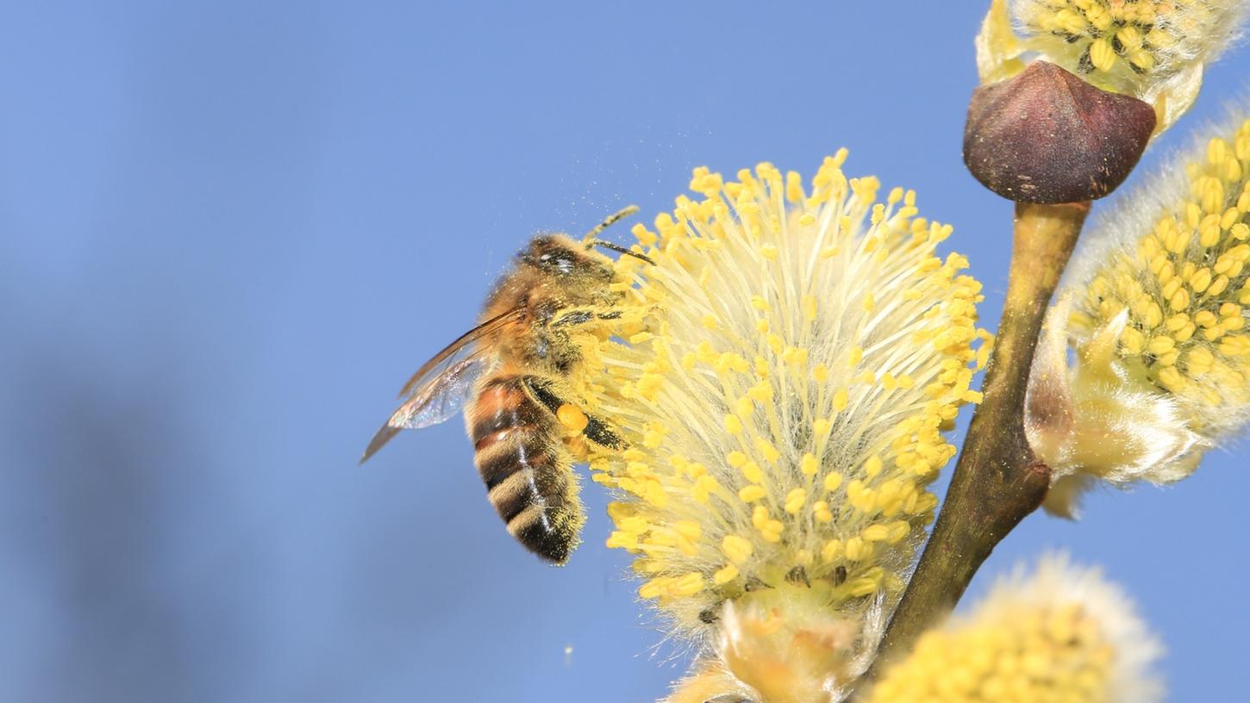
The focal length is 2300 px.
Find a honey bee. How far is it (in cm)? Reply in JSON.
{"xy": [525, 386], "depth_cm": 10.3}
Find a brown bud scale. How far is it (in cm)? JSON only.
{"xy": [1054, 136], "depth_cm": 8.6}
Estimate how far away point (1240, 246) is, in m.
0.087
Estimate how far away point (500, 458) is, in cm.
10.2
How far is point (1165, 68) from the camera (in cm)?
8.8
